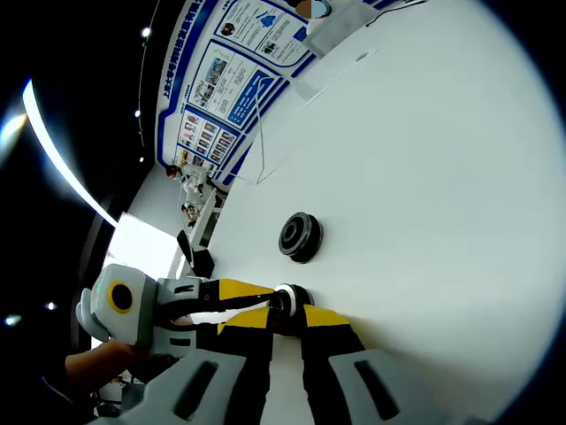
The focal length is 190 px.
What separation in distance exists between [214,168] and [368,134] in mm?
3971

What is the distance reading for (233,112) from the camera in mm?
2335

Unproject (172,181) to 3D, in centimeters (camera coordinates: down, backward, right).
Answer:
(-90.8, -388.0, -278.8)

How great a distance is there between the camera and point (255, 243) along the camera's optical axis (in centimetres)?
28.1

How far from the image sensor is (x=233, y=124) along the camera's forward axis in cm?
253.7

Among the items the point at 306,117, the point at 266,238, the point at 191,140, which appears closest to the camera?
the point at 266,238

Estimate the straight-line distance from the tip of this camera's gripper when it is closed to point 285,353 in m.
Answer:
0.050

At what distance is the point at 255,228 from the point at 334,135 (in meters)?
0.192

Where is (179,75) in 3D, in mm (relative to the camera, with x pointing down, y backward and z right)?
(-2000, -1699, -1500)

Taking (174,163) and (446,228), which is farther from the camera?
(174,163)

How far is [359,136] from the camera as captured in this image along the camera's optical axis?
17.5 cm

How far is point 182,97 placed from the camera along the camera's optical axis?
6.799 ft

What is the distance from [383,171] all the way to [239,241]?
29.4 cm

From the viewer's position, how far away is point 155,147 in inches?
124.25

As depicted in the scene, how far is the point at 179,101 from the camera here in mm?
2125

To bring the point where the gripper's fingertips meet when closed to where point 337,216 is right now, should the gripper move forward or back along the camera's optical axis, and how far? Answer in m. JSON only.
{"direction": "forward", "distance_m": 0.029}

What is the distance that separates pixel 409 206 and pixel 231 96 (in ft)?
8.879

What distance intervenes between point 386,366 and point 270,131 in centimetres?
73.4

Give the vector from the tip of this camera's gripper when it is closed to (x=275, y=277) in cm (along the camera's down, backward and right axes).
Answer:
(0.0, -6.7, -1.6)

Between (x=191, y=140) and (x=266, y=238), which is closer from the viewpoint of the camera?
(x=266, y=238)

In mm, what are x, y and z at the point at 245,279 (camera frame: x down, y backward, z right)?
(86, -254, -59)

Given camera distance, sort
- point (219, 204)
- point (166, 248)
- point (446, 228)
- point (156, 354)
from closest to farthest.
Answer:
point (446, 228) → point (156, 354) → point (219, 204) → point (166, 248)

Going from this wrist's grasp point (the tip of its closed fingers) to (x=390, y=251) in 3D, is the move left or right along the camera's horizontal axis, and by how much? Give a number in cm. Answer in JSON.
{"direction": "right", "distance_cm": 5.8}

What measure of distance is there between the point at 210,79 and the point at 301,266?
8.844 ft

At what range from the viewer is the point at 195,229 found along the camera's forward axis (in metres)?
2.078

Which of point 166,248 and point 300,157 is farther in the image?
point 166,248

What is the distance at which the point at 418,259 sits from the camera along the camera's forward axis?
8.1 cm
